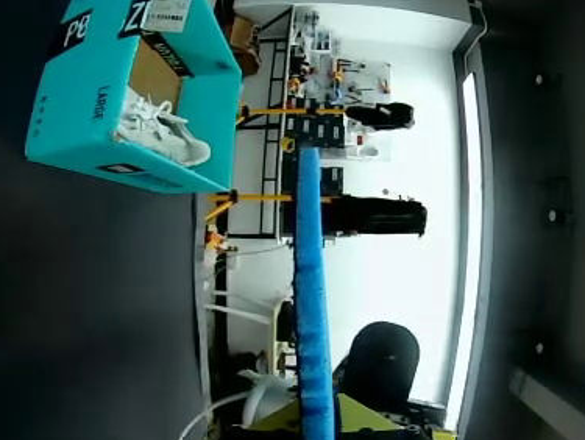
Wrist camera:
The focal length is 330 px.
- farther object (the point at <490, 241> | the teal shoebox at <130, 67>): The point at <490, 241>
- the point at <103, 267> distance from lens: 0.48 m
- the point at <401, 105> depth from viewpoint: 2.49 m
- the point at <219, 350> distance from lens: 3.13 m
